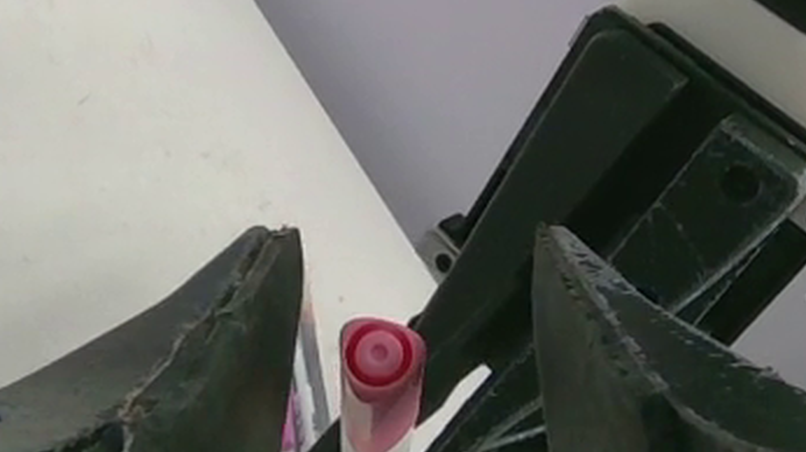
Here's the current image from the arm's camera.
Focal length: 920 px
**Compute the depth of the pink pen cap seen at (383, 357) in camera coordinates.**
It's 0.13 m away.

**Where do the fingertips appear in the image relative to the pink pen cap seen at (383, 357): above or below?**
In the image, the fingertips are above the pink pen cap seen at (383, 357).

